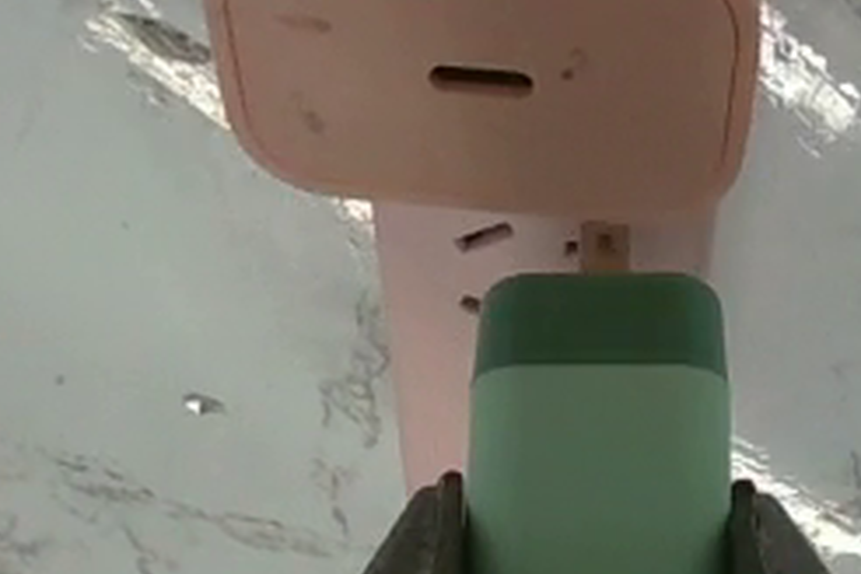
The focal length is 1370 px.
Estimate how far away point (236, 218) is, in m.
0.216
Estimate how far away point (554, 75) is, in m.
0.106
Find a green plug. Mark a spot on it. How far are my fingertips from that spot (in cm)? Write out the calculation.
Where the fingertips would meet: at (606, 513), depth ~ 14.9 cm
Green plug: at (603, 386), depth ~ 13.8 cm
Ahead = object depth - fingertip depth = 13.8 - 14.9 = -1.1 cm
Right of the fingertips ~ 0.0 cm
Down from the fingertips ~ -1.4 cm
Total distance = sqrt(ahead**2 + right**2 + down**2) = sqrt((-1.1)**2 + 0.0**2 + (-1.4)**2) = 1.8 cm
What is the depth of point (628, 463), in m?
0.134
